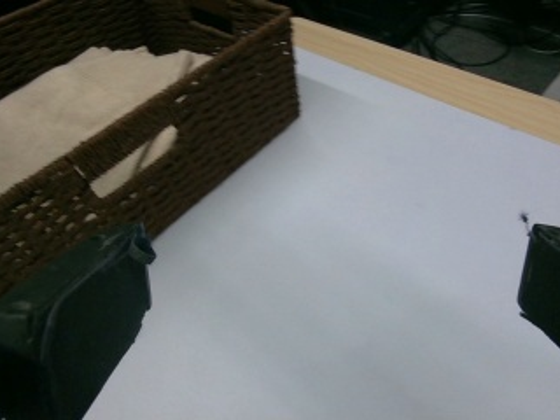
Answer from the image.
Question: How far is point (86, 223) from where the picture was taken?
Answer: Point (86, 223) sits about 11.8 in away.

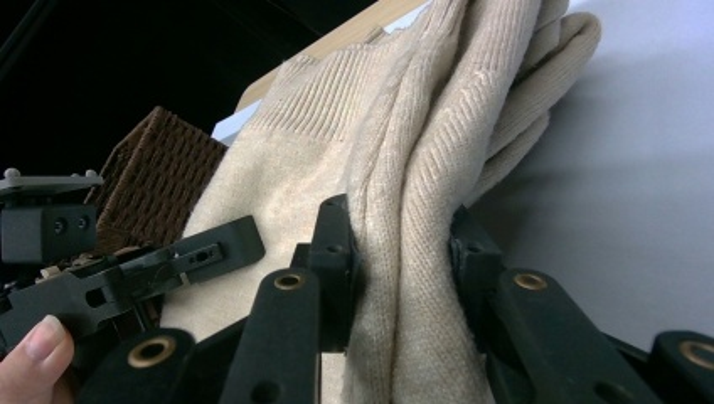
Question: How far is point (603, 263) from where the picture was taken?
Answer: Point (603, 263) sits about 6.0 in away.

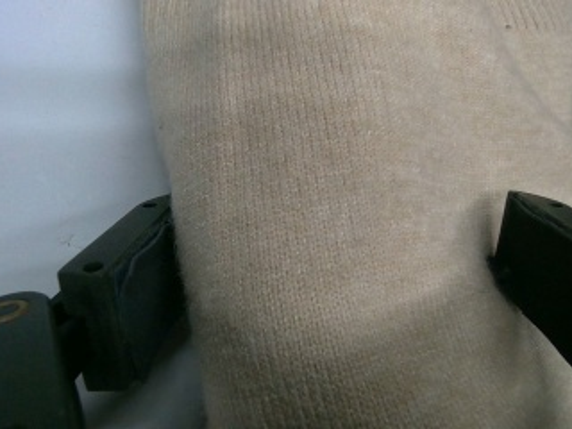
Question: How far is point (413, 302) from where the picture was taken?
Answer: Point (413, 302) sits about 2.6 in away.

